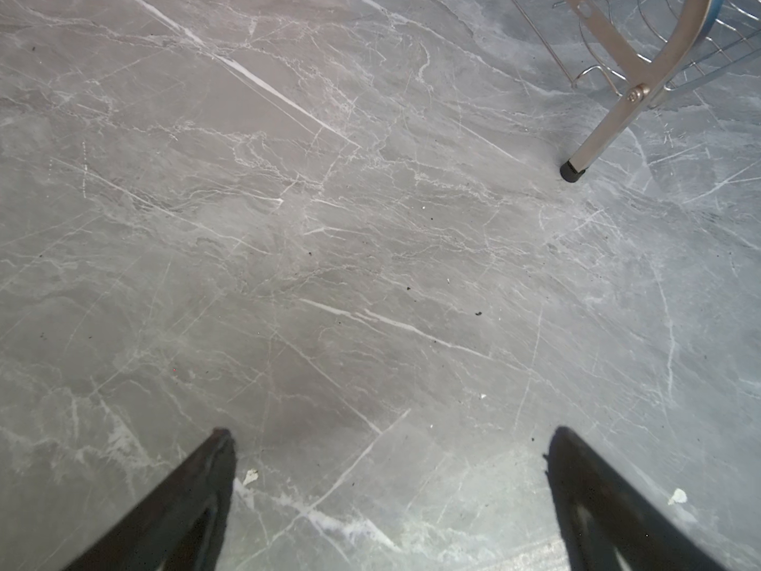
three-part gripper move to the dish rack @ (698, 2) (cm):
right 14, up 11, forward 14
